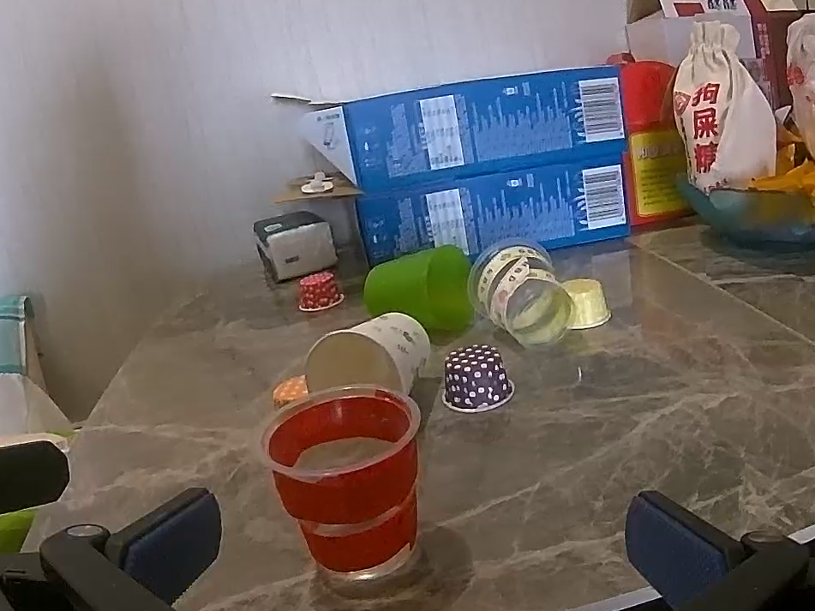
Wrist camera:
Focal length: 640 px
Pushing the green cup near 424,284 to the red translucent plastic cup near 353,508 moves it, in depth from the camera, closer
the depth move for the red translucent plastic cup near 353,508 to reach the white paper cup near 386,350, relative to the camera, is farther
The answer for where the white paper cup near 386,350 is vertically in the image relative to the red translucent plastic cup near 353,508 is up.
